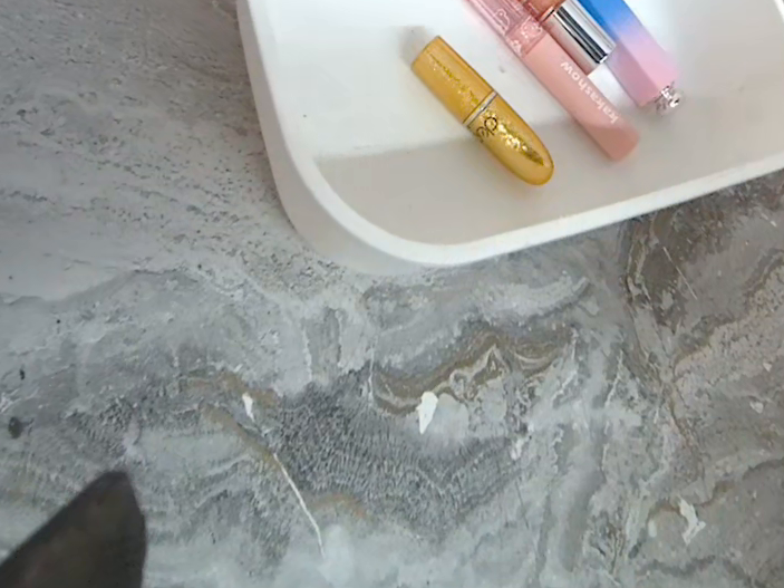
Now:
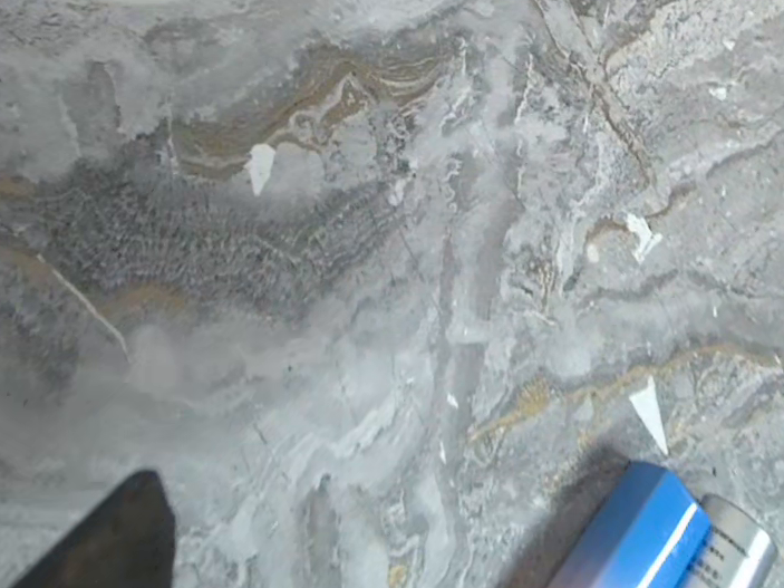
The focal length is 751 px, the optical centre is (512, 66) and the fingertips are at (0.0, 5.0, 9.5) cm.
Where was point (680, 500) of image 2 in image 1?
out of view
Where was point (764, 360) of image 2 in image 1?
out of view
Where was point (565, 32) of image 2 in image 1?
[648, 337]
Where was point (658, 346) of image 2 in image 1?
out of view
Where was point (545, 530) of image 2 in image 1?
out of view
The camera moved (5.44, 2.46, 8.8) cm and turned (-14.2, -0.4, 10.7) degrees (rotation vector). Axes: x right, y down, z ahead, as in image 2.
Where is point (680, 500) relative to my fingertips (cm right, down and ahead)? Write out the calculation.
In image 1: out of view, so can't triangulate
Estimated depth ≈ 19.7 cm
Right of the camera ≈ 4.4 cm
Down from the camera ≈ 10.7 cm
Offset = (right, down, depth) − fingertips = (4.4, 10.7, 19.7) − (0.0, 5.0, 9.5) = (4.4, 5.7, 10.2) cm
Between the fingers? no
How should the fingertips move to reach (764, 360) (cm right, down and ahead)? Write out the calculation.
In image 1: out of view, so can't triangulate
Estimated depth ≈ 24.1 cm
Right of the camera ≈ 8.1 cm
Down from the camera ≈ 8.8 cm
Offset = (right, down, depth) − fingertips = (8.1, 8.8, 24.1) − (0.0, 5.0, 9.5) = (8.1, 3.8, 14.6) cm
Between the fingers? no
